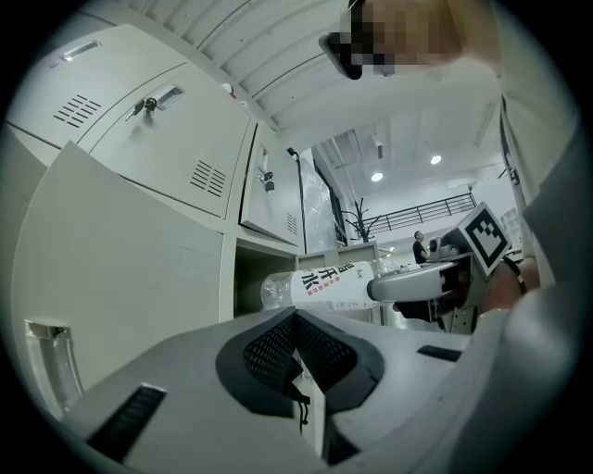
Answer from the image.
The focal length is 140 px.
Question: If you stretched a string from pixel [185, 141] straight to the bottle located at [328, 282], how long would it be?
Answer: about 351 mm

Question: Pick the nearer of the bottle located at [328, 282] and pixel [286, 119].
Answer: the bottle located at [328, 282]

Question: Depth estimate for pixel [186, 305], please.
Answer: about 147 mm

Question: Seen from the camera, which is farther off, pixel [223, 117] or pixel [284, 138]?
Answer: pixel [284, 138]

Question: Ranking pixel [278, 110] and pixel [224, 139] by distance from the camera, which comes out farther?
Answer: pixel [278, 110]

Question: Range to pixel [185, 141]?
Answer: about 194 mm

